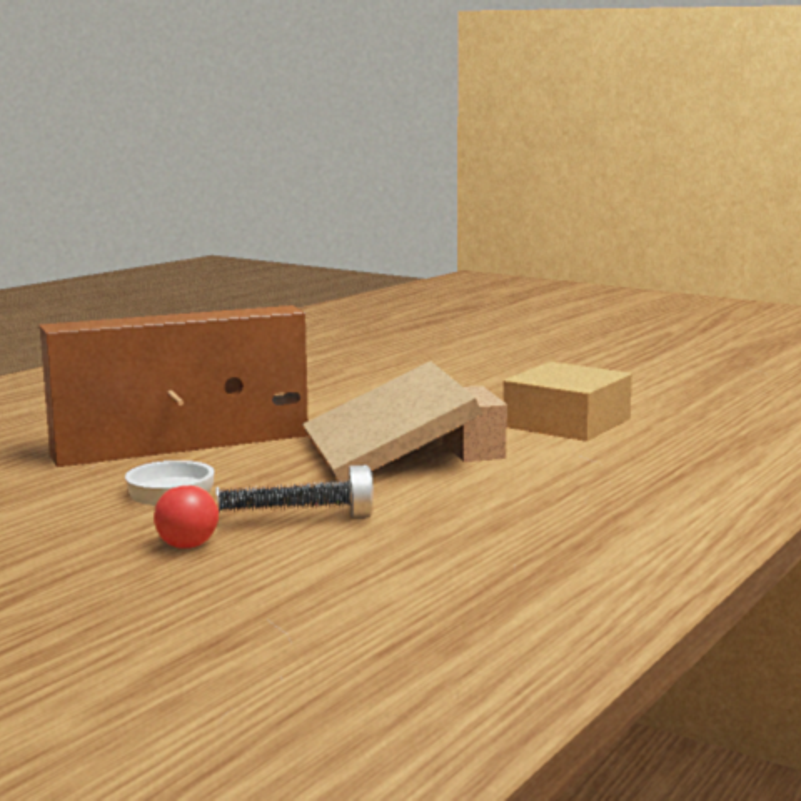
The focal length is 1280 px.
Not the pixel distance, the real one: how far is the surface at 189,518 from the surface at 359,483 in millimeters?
125
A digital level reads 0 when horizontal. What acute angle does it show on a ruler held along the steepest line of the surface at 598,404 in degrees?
90
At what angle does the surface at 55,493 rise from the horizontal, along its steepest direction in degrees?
0
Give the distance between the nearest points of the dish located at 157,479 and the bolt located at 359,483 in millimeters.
47
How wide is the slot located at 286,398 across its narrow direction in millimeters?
11
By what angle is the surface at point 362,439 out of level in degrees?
23
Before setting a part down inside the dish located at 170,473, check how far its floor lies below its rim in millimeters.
12
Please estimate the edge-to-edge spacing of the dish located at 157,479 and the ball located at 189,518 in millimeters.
64
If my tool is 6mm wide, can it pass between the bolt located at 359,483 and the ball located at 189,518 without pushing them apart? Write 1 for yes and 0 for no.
1
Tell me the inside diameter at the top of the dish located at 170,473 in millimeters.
58
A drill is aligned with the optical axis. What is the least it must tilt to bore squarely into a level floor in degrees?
75
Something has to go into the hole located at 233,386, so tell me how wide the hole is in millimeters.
17
